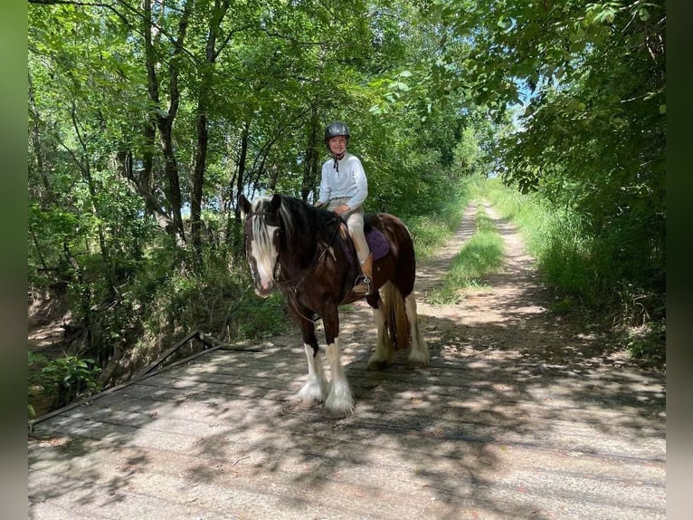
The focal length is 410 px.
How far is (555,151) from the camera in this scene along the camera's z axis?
15.0 feet

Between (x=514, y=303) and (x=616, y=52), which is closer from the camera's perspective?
(x=616, y=52)

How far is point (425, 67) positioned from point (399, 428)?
316 cm

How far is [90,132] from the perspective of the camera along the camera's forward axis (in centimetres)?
757

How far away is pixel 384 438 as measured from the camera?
2.92 metres

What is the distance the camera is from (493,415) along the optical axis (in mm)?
3131

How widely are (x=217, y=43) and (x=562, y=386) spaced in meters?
8.17

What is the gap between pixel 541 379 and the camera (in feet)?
12.3

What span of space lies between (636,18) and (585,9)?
1404mm

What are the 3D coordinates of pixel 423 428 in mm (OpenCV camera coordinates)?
(564, 1230, 3000)

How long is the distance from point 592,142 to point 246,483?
16.0 feet

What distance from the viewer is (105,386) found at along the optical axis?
6.49 m

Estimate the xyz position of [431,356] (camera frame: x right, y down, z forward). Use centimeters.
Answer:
(94, 106, 452)

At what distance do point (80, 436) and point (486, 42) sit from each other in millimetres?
4496

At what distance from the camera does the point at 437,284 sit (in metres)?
8.34

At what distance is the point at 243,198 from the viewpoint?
9.53 feet

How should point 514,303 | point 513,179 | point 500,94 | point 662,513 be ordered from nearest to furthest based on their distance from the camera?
point 662,513 < point 500,94 < point 513,179 < point 514,303

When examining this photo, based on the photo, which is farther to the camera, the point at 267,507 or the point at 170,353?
the point at 170,353

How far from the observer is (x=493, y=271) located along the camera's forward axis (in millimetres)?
9188

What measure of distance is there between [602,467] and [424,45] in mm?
13410

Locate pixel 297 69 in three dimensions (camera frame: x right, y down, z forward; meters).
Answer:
(-0.89, -3.46, 7.47)

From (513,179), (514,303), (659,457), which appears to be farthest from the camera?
(514,303)

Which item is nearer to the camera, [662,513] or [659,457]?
[662,513]
